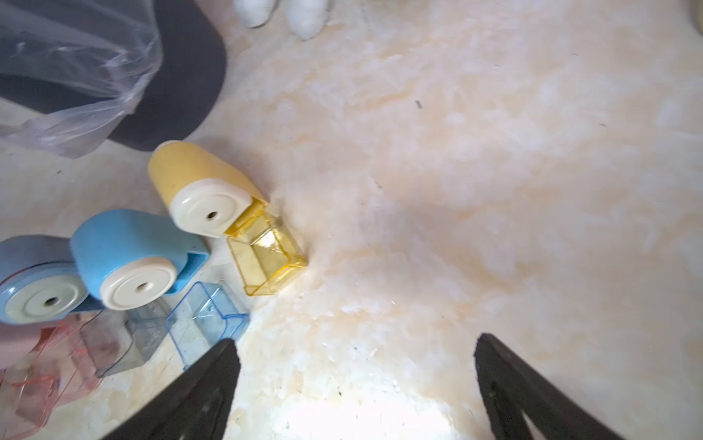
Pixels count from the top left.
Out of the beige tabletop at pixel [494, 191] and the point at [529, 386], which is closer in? The point at [529, 386]
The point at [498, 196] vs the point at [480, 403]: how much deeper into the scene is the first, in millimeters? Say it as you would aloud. Twenty-eight millimetres
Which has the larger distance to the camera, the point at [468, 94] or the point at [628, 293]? The point at [468, 94]
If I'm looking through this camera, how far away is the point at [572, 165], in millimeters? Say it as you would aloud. Two hundred three millimetres
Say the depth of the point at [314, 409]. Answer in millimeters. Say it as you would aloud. Two hundred eleven millimetres
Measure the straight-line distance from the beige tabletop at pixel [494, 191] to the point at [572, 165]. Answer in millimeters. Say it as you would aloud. Sixty-three millimetres
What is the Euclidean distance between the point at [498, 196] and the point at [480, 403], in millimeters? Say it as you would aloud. One hundred fifty-two millimetres
